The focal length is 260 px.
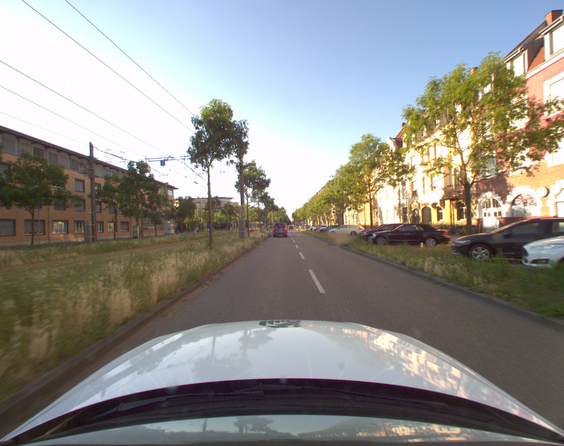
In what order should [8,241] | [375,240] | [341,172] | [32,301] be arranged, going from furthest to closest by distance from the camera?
1. [8,241]
2. [341,172]
3. [375,240]
4. [32,301]

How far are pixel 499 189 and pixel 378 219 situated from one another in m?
26.8

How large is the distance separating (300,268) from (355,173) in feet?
54.0

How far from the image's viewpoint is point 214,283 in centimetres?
674

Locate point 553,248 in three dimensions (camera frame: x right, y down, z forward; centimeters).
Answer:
(644, 61, 623)

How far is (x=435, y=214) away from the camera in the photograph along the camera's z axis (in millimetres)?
28866

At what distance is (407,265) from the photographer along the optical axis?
8.43 m

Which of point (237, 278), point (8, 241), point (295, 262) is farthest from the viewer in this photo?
point (8, 241)

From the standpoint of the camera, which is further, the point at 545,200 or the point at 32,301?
the point at 545,200

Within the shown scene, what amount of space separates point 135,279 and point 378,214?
46.9 meters

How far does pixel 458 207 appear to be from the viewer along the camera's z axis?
84.1 feet

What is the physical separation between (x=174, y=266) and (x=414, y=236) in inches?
524

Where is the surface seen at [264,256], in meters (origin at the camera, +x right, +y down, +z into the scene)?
(-0.88, 1.65, 12.73)

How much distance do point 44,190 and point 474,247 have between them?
112 feet

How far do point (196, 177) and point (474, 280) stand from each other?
20.6 m

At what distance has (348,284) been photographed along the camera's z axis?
663 centimetres

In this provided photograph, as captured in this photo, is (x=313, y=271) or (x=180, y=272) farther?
(x=313, y=271)

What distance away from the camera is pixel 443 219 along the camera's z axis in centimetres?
2807

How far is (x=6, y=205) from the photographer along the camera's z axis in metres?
26.2

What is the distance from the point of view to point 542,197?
17.3 m

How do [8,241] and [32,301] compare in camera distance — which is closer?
[32,301]

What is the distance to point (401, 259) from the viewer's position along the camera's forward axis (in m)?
9.06

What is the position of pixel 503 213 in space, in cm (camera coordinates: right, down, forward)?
(1722, -72, 2035)
